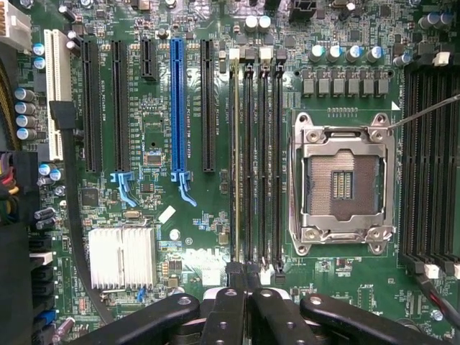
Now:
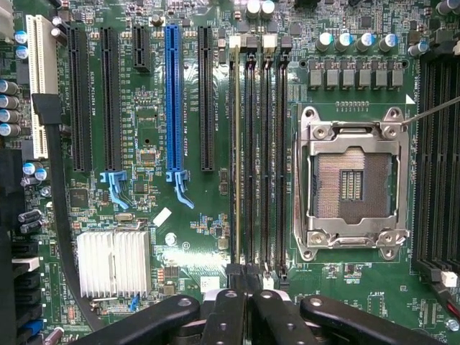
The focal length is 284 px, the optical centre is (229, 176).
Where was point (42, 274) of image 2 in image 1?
[55, 267]
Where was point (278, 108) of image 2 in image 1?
[274, 113]
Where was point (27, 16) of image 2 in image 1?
[45, 31]
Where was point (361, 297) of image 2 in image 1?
[352, 289]
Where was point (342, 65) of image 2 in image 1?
[333, 74]
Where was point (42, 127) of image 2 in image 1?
[58, 131]
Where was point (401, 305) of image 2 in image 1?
[389, 296]
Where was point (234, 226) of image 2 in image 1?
[234, 222]
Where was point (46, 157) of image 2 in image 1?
[61, 158]
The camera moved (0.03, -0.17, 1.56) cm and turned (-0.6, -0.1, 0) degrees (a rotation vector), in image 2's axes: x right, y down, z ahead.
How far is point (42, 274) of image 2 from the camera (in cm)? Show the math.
Match in image 1: (55, 267)
Lens distortion: small
Without the rotation = (55, 267) rotated by (0.6, 0.1, 0) degrees = (56, 264)
Shift in x = 56 - 42 = 14 px
Pixels from centre = 56 - 229 = -173 px
Depth = (focal length * move right - pixels from centre * move ahead) / shift = (284 * 0.03 - (-173) * 1.56) / 14 = (8.52 - (-269.88)) / 14 = 278.4 / 14 = 19.9 cm
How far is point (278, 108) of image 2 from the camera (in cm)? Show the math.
Match in image 1: (274, 113)
Lens distortion: small
Without the rotation = (274, 113) rotated by (0.6, 0.1, 0) degrees = (275, 110)
Shift in x = 275 - 278 = -3 px, too small to triangulate
Estimated depth: about 18.5 cm
